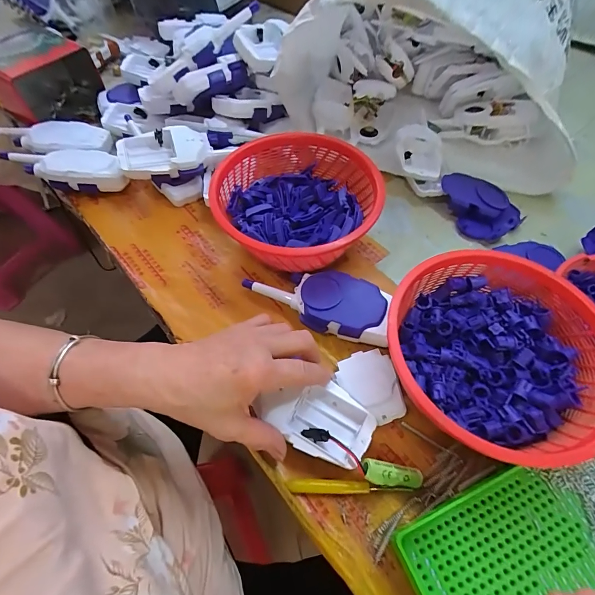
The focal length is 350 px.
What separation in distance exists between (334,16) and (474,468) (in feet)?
1.590

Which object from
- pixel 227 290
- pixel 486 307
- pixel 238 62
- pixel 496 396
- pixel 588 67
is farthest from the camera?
pixel 588 67

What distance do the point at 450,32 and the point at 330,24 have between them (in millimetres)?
216

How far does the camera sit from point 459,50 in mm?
519

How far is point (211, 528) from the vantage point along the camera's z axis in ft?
1.036

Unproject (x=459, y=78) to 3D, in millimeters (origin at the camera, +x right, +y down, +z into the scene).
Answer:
(236, -320, 506)

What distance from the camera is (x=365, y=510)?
0.937 ft

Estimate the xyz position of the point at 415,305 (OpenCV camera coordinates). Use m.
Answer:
(0.116, 0.008, 0.340)

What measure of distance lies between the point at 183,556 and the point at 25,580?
0.455 ft

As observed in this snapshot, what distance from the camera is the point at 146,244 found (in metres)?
0.422

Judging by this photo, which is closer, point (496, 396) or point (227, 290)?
point (496, 396)

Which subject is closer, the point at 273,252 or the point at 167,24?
the point at 273,252

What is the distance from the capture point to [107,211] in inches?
17.65

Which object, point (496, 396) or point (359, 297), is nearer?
point (496, 396)

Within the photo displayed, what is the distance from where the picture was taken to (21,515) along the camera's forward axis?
17.4 centimetres

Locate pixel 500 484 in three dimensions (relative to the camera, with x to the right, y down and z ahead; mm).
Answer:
(167, 154, 284)

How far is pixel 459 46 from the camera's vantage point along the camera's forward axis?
0.517 metres

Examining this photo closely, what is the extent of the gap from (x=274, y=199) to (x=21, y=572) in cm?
37.2

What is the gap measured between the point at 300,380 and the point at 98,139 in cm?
44.9

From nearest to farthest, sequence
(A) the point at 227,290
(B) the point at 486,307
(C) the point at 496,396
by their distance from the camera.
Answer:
(C) the point at 496,396, (B) the point at 486,307, (A) the point at 227,290

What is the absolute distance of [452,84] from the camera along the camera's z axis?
0.509 m

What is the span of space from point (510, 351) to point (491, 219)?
198 millimetres

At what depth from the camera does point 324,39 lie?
0.430 meters
